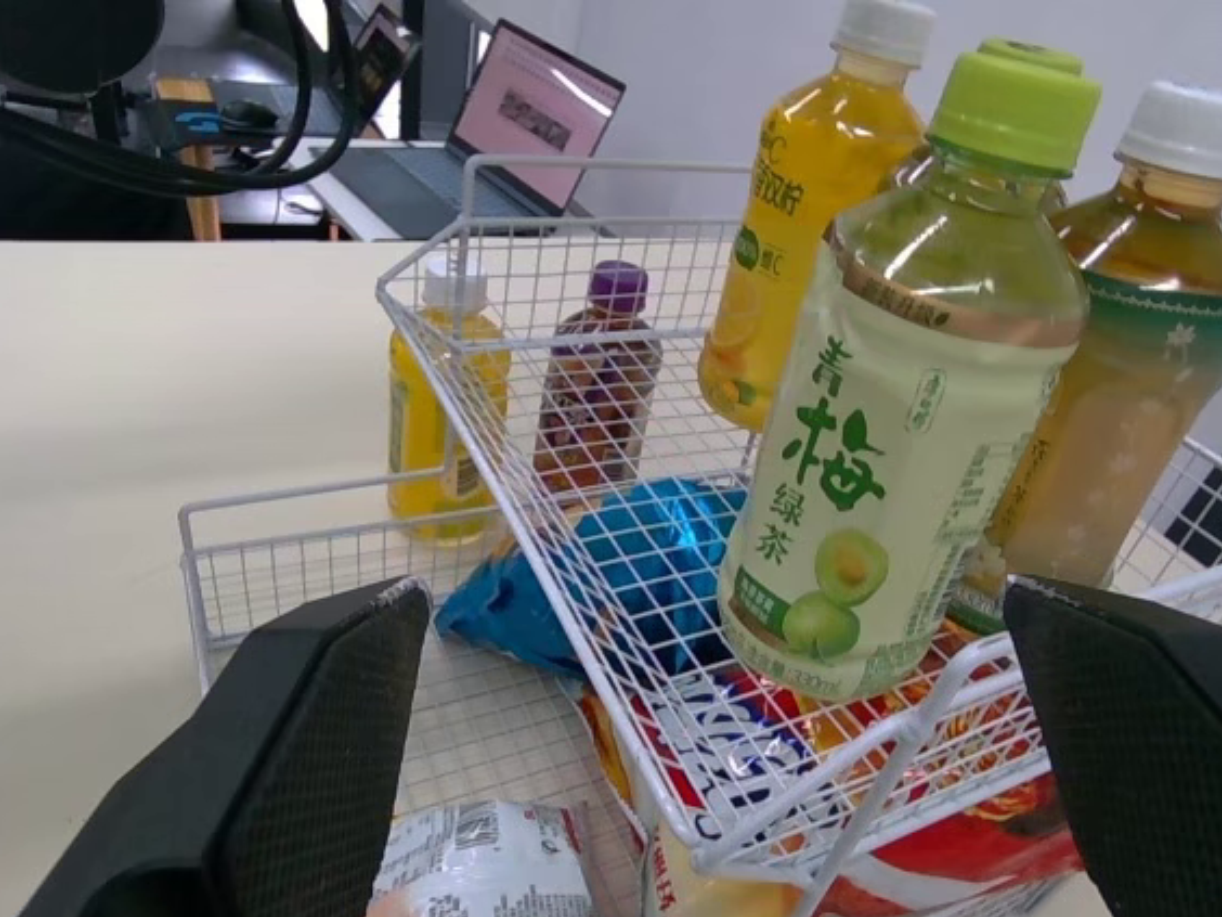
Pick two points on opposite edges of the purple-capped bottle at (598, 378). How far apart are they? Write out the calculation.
True span ~ 5.4 cm
Opposite edges: (548, 367), (650, 390)
Apparent span = sqrt((650 - 548)**2 + (390 - 367)**2) = 105 px
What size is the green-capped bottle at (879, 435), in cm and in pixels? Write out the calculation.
True span ~ 14.4 cm
Opposite edges: (765, 670), (1057, 70)
Apparent span = sqrt((1057 - 765)**2 + (670 - 70)**2) = 667 px
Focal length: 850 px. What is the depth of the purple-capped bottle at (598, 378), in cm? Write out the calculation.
Depth = focal length * true span / apparent span = 850 * 5.4 / 105 = 43.7 cm
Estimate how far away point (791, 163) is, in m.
0.27
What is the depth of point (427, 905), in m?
0.26
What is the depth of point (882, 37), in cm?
25.5
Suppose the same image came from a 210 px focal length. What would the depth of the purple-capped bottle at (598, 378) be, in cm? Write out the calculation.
Depth = focal length * true span / apparent span = 210 * 5.4 / 105 = 10.8 cm
